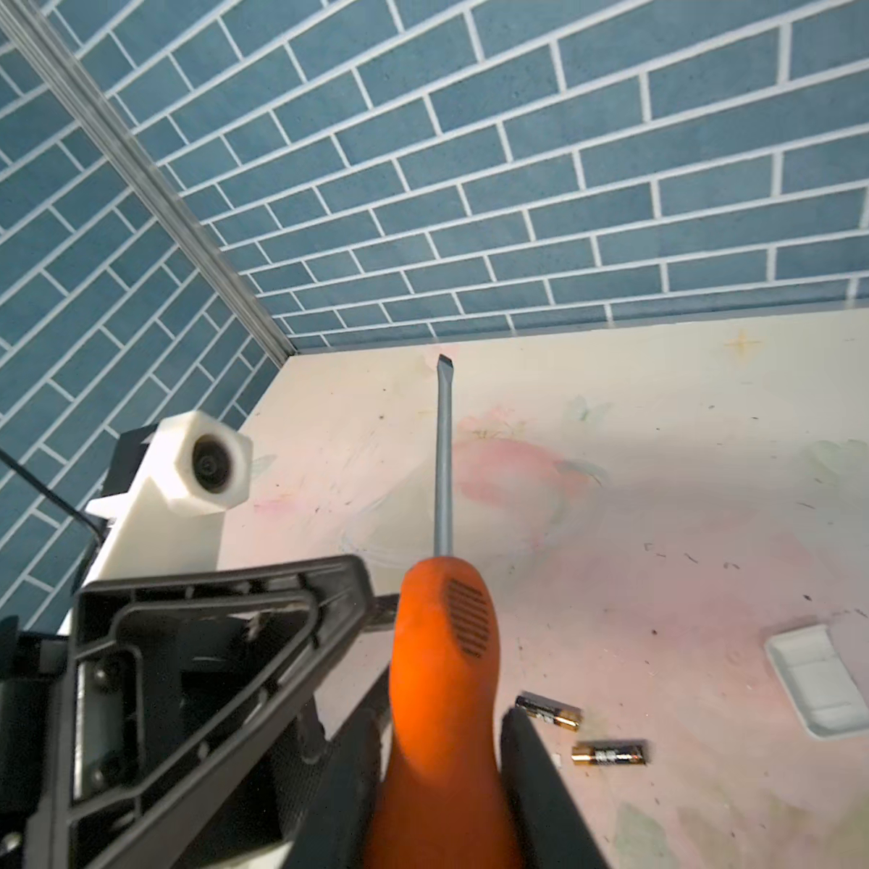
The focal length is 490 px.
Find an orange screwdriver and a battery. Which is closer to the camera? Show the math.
Orange screwdriver: pixel (444, 822), depth ≈ 6.7 cm
Battery: pixel (589, 752), depth ≈ 31.1 cm
Comparison: 6.7 < 31.1
Answer: orange screwdriver
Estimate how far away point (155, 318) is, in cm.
70.9
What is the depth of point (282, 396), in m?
0.76
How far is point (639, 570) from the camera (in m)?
0.37
